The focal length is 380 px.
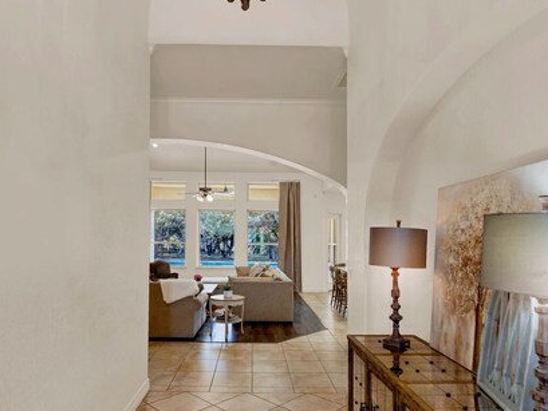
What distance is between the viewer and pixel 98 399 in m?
2.38

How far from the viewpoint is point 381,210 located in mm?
3291

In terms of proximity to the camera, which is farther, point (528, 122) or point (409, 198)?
point (409, 198)

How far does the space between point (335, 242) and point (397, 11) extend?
827 centimetres

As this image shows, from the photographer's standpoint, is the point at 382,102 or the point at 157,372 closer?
the point at 382,102

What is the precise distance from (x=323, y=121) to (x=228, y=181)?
16.2ft

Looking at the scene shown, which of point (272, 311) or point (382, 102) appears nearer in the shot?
point (382, 102)

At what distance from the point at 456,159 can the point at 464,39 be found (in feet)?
2.24

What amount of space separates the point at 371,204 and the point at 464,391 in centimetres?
179

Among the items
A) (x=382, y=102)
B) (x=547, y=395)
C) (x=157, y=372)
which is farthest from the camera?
(x=157, y=372)

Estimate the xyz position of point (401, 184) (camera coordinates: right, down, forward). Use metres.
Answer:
(1.01, -0.16, 3.11)

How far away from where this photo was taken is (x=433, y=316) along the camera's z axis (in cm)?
243

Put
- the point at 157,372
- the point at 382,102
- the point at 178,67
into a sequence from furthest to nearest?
the point at 178,67, the point at 157,372, the point at 382,102

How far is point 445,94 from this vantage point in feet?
8.17

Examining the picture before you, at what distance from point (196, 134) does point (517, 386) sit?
480cm

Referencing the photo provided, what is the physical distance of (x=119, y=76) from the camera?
2.92 metres

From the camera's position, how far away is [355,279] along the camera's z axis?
359 cm

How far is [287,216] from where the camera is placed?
9952 mm

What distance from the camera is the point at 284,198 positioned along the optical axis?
32.9 ft

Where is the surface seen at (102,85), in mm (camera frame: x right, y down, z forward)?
(-1181, -819, 2583)

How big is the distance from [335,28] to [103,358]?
3.93 meters

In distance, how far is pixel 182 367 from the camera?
4152 millimetres

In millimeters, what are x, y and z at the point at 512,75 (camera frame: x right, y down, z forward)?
(1127, -610, 1917)
